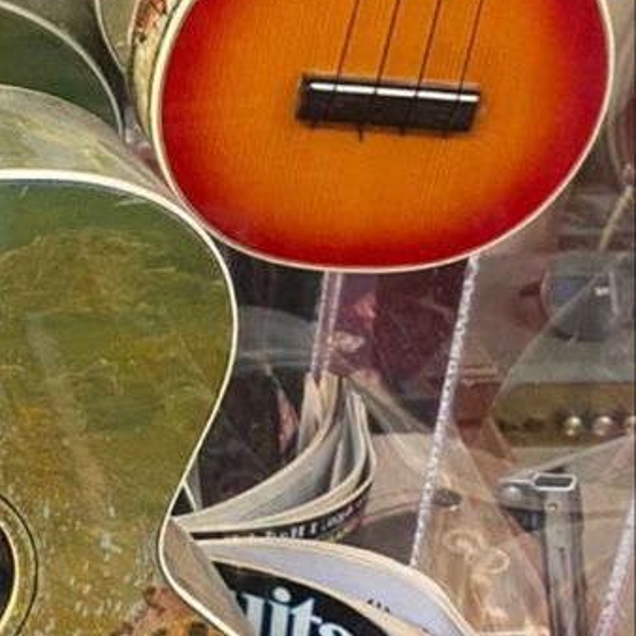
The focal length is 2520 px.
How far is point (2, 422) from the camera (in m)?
0.915
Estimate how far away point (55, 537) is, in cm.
93.7
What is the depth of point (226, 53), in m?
0.964
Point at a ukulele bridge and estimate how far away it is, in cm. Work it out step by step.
Pixel: (388, 104)
Opposite edges: (298, 98), (478, 110)
Apparent size = √((478 - 298)² + (110 - 98)²) = 180 px
Actual size ≈ 7.1 cm
Distance = focal length × actual size / apparent size = 2520 × 7.1 / 180 = 99.4 cm
